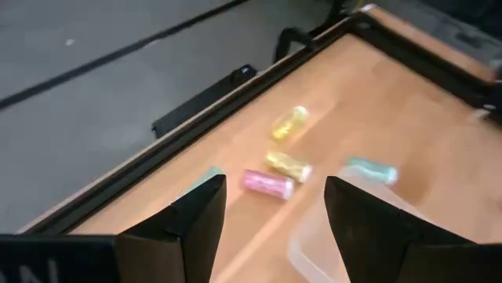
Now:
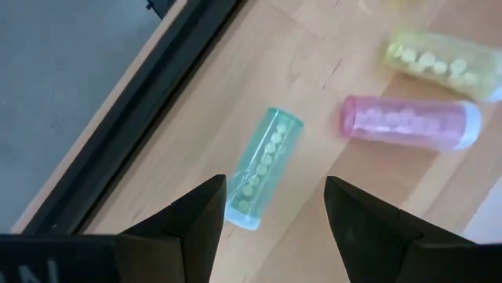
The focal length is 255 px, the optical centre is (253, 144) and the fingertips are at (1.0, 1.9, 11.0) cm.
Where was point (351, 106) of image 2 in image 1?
[246, 173]
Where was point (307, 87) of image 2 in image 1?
[230, 164]
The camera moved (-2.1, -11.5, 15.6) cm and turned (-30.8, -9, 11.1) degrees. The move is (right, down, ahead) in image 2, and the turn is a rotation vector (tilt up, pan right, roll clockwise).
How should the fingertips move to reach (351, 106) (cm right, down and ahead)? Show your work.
Same point in image 1: (246, 173)
Lens distortion: small
Without the rotation = (246, 173) rotated by (30.8, 9, -11.1) degrees = (280, 26)
Shift in y = 26 - 106 = -80 px
Pixels from centre = 26 - 144 = -118 px
Depth = (focal length * move down - pixels from centre * move ahead) / shift = (255 * (-11.5) - (-118) * 15.6) / (-80) = (-2932.5 - (-1840.8)) / (-80) = -1091.7 / (-80) = 13.6 cm
Right of the camera = (x - centre x) * depth / focal length = (351 - 253) * 13.6 / 255 = 5.2 cm
Down from the camera = (y - centre y) * depth / focal length = (106 - 144) * 13.6 / 255 = -2.0 cm
From the fingertips = (right, down, depth) - fingertips = (5.2, -2.0, 13.6) - (1.0, 1.9, 11.0) = (4.2, -3.9, 2.6) cm
If I closed now, would that point be between the fingertips? no
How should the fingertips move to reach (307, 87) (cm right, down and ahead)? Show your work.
Same point in image 1: (230, 164)
Lens distortion: small
Without the rotation = (230, 164) rotated by (30.8, 9, -11.1) degrees = (261, 19)
Shift in y = 19 - 87 = -68 px
Pixels from centre = 19 - 144 = -125 px
Depth = (focal length * move down - pixels from centre * move ahead) / shift = (255 * (-11.5) - (-125) * 15.6) / (-68) = (-2932.5 - (-1950)) / (-68) = -982.5 / (-68) = 14.4 cm
Right of the camera = (x - centre x) * depth / focal length = (307 - 253) * 14.4 / 255 = 3.0 cm
Down from the camera = (y - centre y) * depth / focal length = (87 - 144) * 14.4 / 255 = -3.2 cm
From the fingertips = (right, down, depth) - fingertips = (3.0, -3.2, 14.4) - (1.0, 1.9, 11.0) = (2.0, -5.1, 3.4) cm
If I closed now, would that point be between the fingertips? no
